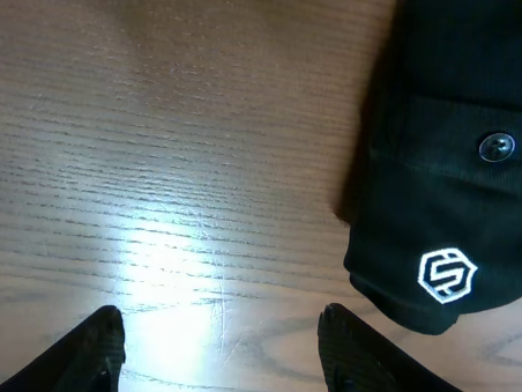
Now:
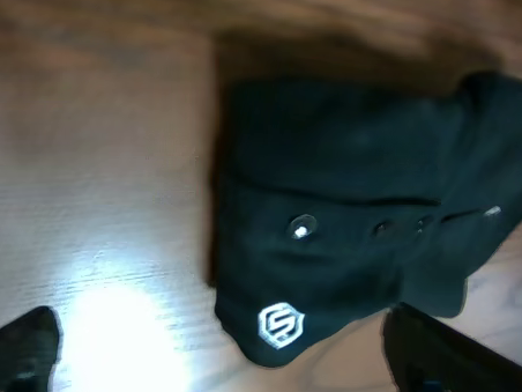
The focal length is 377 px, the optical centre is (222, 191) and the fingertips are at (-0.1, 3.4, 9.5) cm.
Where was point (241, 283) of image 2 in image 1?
[396, 221]
